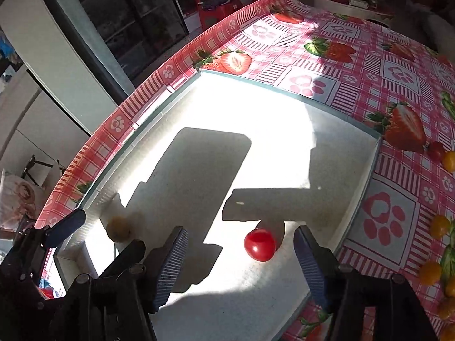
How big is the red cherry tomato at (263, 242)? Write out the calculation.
Real span: about 2.1 cm
Opposite edges: (248, 253), (273, 236)
Apparent span = sqrt((273 - 248)^2 + (253 - 236)^2) = 30 px
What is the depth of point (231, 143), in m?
0.189
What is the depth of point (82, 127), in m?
0.952
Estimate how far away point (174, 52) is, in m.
1.504
